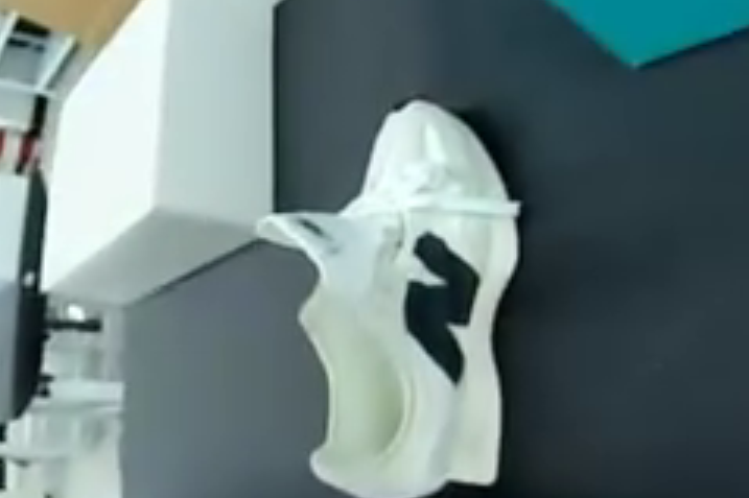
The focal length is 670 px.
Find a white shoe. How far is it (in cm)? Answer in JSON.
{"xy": [415, 261], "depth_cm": 42.3}
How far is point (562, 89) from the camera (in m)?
0.424
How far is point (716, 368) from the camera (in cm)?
32.4
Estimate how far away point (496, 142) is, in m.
0.469
